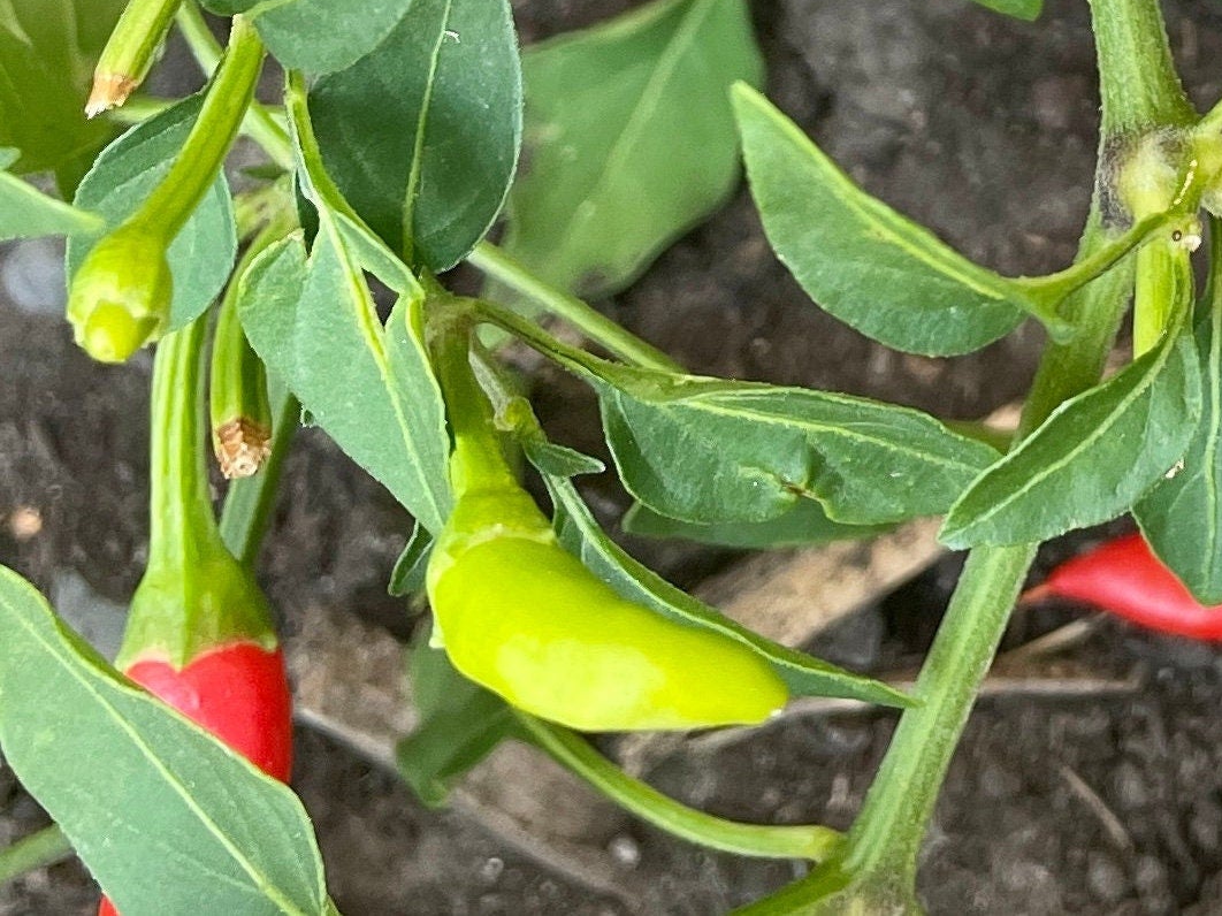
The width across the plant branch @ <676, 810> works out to 0.003 m.
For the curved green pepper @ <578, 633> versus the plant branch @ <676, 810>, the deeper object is the plant branch.
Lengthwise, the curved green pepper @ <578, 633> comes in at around 0.026 m.
